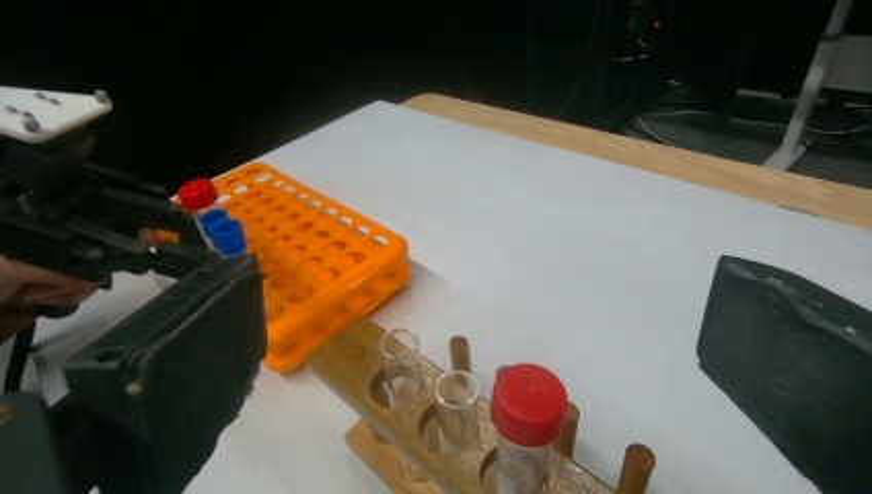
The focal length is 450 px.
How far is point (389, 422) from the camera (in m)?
0.173
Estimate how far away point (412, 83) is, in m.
1.554
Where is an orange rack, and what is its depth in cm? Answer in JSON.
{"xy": [334, 258], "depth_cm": 32.3}
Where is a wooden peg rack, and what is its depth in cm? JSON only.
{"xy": [391, 437], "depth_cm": 17.3}
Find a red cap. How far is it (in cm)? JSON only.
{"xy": [527, 404], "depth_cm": 12.0}
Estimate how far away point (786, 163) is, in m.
1.419
